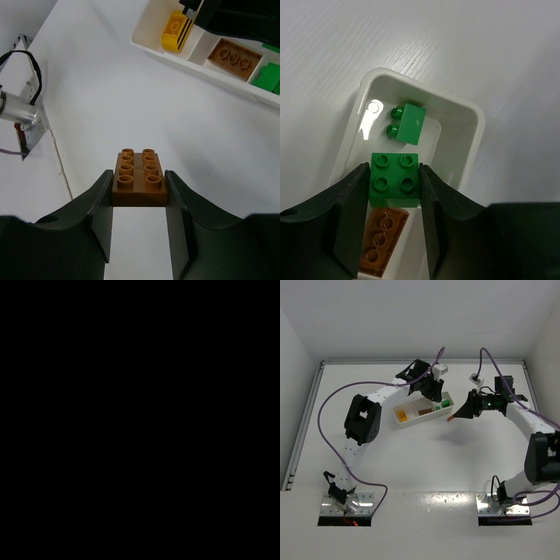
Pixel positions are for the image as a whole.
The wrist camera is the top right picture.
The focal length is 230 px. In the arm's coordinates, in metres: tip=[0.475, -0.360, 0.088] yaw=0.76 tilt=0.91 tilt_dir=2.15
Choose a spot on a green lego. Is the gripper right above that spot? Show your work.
Green lego: at (395, 186)
Going straight down, the gripper lands at: (393, 168)
Offset right in the picture ~ -0.001 m
Offset up in the picture ~ -0.009 m
Picture right, in the arm's axes = (cos(yaw), sin(yaw)) = (cos(0.76), sin(0.76)) = (0.725, 0.689)
Picture up, in the arm's axes = (-sin(yaw), cos(yaw)) = (-0.689, 0.725)
Move = offset right * picture right + offset up * picture up = -0.001 * (0.725, 0.689) + (-0.009) * (-0.689, 0.725) = (0.005, -0.007) m
New position = tip + move = (0.475, -0.360) + (0.005, -0.007) = (0.480, -0.367) m
Length of the move = sqrt(0.005**2 + (-0.007)**2) = 0.009 m
Lined up (within 0.02 m)? 0.009 < 0.02, so yes
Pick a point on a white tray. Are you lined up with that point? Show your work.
White tray: at (472, 117)
Going straight down, the gripper lands at: (393, 168)
Offset right in the picture ~ 0.063 m
Offset up in the picture ~ 0.036 m
Picture right, in the arm's axes = (cos(yaw), sin(yaw)) = (cos(0.76), sin(0.76)) = (0.725, 0.689)
Picture up, in the arm's axes = (-sin(yaw), cos(yaw)) = (-0.689, 0.725)
Move = offset right * picture right + offset up * picture up = 0.063 * (0.725, 0.689) + 0.036 * (-0.689, 0.725) = (0.021, 0.070) m
New position = tip + move = (0.475, -0.360) + (0.021, 0.070) = (0.496, -0.290) m
Length of the move = sqrt(0.021**2 + 0.070**2) = 0.073 m
Lined up (within 0.02 m)? 0.073 >= 0.02, so no
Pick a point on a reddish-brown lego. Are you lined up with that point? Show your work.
Reddish-brown lego: at (384, 239)
Going straight down, the gripper lands at: (393, 168)
Offset right in the picture ~ 0.003 m
Offset up in the picture ~ -0.071 m
Picture right, in the arm's axes = (cos(yaw), sin(yaw)) = (cos(0.76), sin(0.76)) = (0.725, 0.689)
Picture up, in the arm's axes = (-sin(yaw), cos(yaw)) = (-0.689, 0.725)
Move = offset right * picture right + offset up * picture up = 0.003 * (0.725, 0.689) + (-0.071) * (-0.689, 0.725) = (0.051, -0.049) m
New position = tip + move = (0.475, -0.360) + (0.051, -0.049) = (0.526, -0.409) m
Length of the move = sqrt(0.051**2 + (-0.049)**2) = 0.071 m
Lined up (within 0.02 m)? 0.071 >= 0.02, so no
